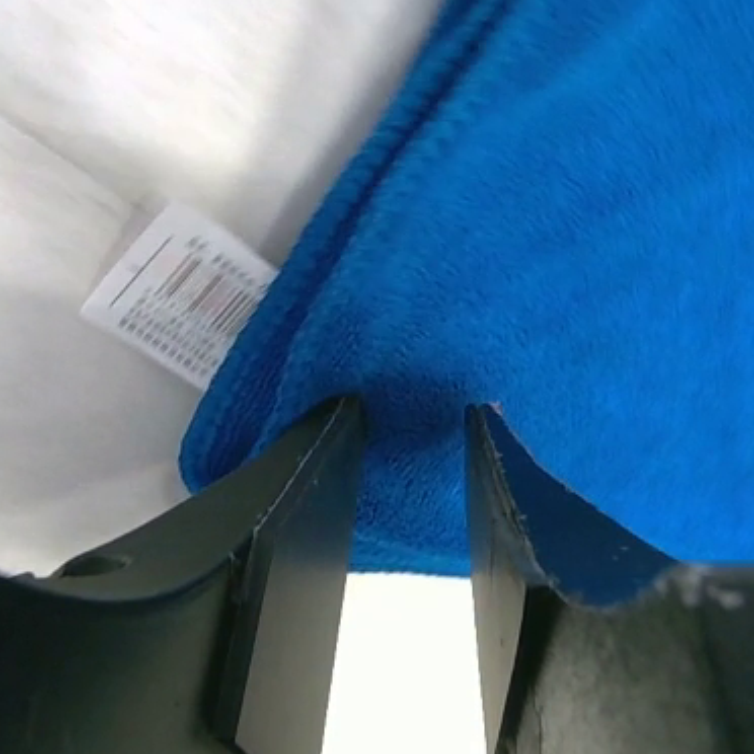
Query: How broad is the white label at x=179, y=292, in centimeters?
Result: 2.4 cm
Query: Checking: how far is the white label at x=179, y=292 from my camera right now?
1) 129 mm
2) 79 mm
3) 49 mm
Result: 1) 129 mm
